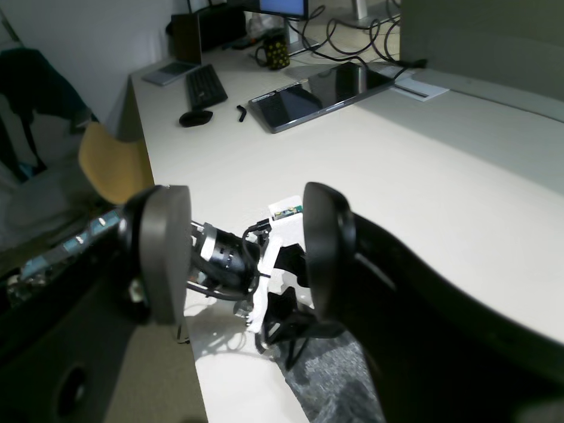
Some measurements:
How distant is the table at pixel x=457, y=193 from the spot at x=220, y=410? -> approximately 448 mm
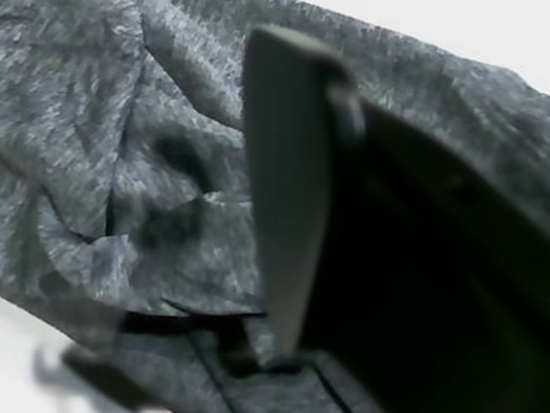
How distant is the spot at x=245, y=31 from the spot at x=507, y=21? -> approximately 104 mm
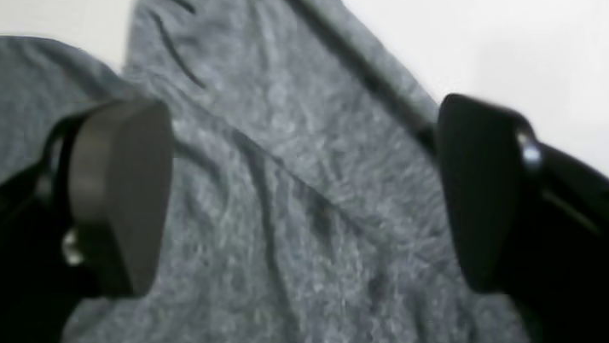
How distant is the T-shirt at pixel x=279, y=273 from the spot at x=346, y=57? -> approximately 121 mm
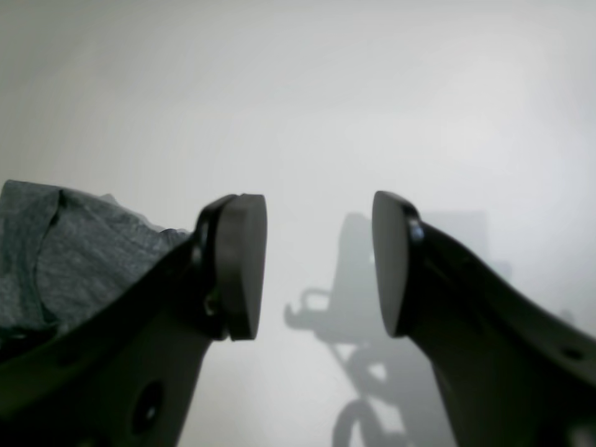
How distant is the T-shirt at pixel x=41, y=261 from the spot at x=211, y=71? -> approximately 207 mm
